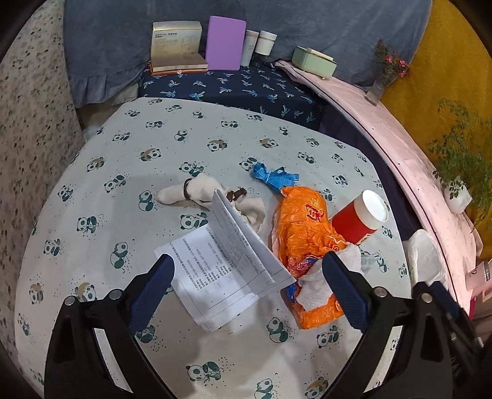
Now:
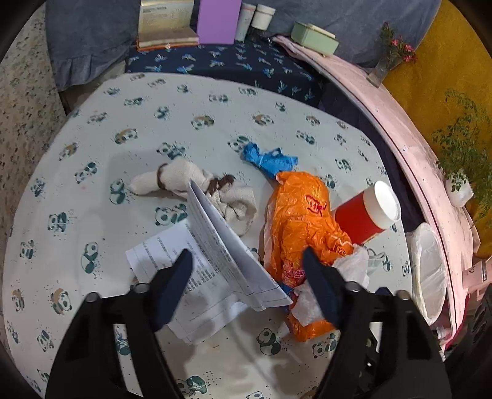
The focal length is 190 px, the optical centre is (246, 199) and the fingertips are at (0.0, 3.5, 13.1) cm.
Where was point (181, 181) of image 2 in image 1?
[204, 193]
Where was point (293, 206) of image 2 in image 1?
[295, 213]
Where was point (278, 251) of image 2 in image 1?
[284, 249]
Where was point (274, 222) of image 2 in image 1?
[280, 226]
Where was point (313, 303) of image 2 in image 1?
[315, 292]
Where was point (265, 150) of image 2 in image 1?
[271, 169]
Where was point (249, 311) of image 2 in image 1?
[260, 301]
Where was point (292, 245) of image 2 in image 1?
[295, 243]
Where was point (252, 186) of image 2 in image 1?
[262, 198]
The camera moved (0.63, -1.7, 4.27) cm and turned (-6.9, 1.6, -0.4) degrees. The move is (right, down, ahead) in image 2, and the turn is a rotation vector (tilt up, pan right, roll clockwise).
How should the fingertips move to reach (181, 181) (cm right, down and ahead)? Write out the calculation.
In image 1: (204, 193)
Lens distortion: too large to triangulate
Depth ≈ 16.9 cm
Right of the camera ≈ -6.1 cm
Down from the camera ≈ -1.7 cm
From the fingertips = (right, down, depth) - fingertips = (-6.1, -1.7, 16.9) - (0.0, 3.5, 13.1) = (-6.1, -5.2, 3.8) cm
Between the fingers? no
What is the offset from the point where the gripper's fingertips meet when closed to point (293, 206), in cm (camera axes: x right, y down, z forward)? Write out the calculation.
In image 1: (295, 213)
Lens distortion: too large to triangulate
Depth ≈ 19.4 cm
Right of the camera = (x - centre x) × depth / focal length = (293 - 246) × 19.4 / 190 = 4.8 cm
Down from the camera = (y - centre y) × depth / focal length = (206 - 199) × 19.4 / 190 = 0.7 cm
From the fingertips = (right, down, depth) - fingertips = (4.8, 0.7, 19.4) - (0.0, 3.5, 13.1) = (4.8, -2.8, 6.3) cm
Between the fingers? no
